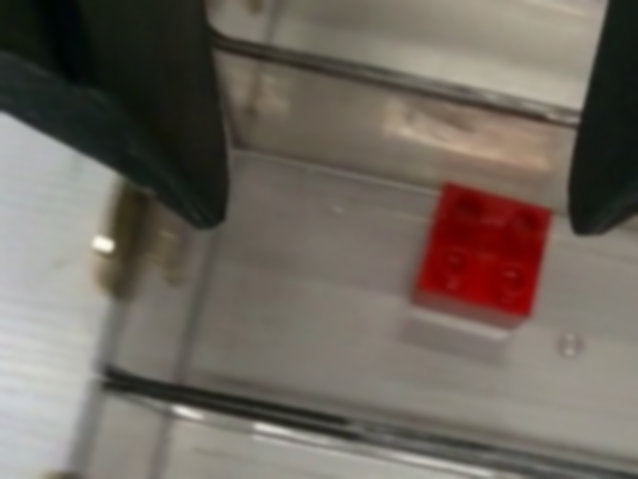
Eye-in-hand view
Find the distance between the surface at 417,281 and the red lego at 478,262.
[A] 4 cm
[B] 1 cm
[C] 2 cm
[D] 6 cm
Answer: C
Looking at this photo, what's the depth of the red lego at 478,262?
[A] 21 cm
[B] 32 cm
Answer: A
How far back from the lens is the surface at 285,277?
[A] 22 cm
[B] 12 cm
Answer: A
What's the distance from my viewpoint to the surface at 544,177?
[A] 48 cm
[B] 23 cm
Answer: B
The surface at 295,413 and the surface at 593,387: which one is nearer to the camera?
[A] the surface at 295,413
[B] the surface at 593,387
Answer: A
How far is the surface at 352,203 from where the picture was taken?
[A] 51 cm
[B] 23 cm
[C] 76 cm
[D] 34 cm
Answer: B
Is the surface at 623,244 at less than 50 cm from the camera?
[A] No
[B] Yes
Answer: B
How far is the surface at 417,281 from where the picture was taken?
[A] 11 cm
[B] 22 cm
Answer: B
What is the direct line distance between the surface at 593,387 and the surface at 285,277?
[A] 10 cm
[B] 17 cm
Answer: A
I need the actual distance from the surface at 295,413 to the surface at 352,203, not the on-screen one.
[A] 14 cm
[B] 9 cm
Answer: B
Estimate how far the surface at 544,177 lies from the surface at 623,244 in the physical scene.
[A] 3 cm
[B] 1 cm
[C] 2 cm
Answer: A
